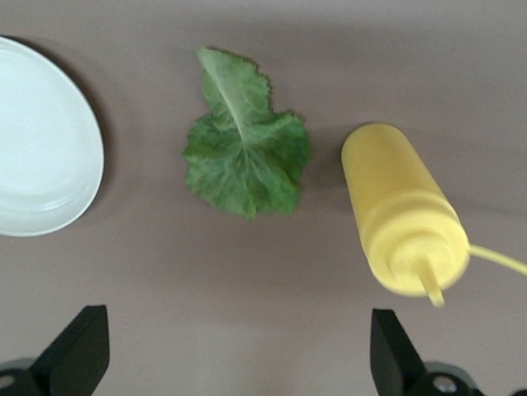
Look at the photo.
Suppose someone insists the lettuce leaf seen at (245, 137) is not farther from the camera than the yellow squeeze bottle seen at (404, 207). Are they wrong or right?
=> Wrong
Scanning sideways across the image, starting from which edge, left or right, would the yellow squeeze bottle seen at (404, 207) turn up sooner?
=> Right
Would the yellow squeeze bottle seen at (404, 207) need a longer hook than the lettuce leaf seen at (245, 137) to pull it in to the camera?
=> No
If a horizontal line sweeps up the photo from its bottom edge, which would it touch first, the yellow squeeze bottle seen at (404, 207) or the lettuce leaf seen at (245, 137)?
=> The yellow squeeze bottle
